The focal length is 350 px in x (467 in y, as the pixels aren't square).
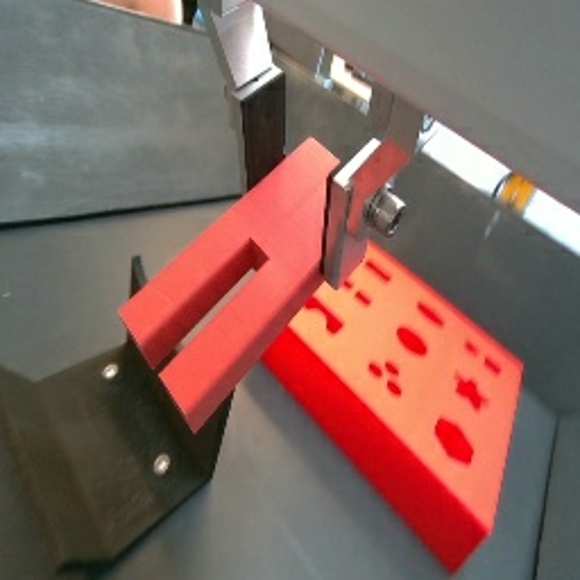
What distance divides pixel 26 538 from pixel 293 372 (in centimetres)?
21.1

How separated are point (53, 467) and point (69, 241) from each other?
225mm

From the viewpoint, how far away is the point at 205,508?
24.7 cm

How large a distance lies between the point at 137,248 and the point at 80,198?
0.254 feet

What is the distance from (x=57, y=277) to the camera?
1.113 ft

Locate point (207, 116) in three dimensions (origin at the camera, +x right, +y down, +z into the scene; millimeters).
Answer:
(-119, -204, 552)

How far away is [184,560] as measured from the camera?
222 mm

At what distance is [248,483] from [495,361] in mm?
308

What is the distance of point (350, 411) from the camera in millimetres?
302

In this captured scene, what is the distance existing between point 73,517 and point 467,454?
295 mm

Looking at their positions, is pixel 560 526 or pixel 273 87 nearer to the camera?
pixel 273 87

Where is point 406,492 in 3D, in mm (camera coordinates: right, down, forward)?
(100, 123, 284)

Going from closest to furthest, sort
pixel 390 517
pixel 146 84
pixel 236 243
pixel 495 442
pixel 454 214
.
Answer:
pixel 236 243 → pixel 390 517 → pixel 495 442 → pixel 146 84 → pixel 454 214

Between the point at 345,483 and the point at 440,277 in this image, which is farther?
the point at 440,277

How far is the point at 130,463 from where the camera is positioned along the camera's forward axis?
243mm

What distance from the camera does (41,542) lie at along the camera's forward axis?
8.03 inches

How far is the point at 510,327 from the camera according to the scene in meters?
0.490

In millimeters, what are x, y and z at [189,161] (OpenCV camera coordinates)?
(-138, -141, 517)

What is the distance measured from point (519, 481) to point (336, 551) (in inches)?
9.25

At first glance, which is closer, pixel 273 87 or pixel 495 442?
pixel 273 87

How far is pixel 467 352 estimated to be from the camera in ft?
1.304

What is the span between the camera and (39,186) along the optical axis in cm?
37.8

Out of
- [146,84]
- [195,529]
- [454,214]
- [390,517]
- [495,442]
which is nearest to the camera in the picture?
[195,529]
